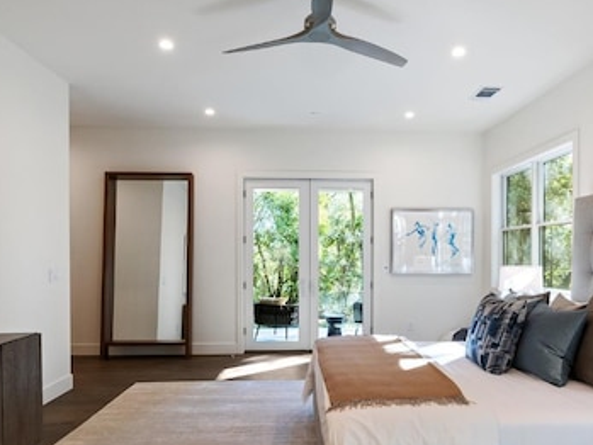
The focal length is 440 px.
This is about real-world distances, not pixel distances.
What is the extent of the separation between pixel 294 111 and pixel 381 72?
1.35 metres

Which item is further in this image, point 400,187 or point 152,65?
point 400,187

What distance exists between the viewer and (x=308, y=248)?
560 centimetres

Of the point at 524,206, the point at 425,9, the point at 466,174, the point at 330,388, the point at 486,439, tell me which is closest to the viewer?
the point at 486,439

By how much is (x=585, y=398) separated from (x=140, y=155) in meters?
5.29

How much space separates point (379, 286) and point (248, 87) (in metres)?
2.81

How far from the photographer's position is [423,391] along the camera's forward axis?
1.83m

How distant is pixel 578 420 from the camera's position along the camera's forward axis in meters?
1.64

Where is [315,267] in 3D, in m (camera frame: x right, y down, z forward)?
(0.26, 0.60, 5.57)

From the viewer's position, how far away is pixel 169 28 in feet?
10.6

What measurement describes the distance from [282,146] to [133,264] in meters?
2.34

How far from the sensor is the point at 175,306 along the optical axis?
5.46m

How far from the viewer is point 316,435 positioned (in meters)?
2.86

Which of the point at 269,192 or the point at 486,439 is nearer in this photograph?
the point at 486,439

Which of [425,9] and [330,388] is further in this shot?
[425,9]

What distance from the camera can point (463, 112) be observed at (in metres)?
4.84

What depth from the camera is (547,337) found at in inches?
89.8

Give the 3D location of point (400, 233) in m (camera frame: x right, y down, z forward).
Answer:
(1.33, 0.16, 5.51)

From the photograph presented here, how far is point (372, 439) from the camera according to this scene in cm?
159

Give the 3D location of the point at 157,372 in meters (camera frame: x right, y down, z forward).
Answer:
(-1.47, 1.62, 4.66)

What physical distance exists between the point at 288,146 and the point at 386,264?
6.35 feet

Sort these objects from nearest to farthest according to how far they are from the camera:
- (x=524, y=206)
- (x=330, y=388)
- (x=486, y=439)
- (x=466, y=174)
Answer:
(x=486, y=439)
(x=330, y=388)
(x=524, y=206)
(x=466, y=174)

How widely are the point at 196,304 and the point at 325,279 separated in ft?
5.40
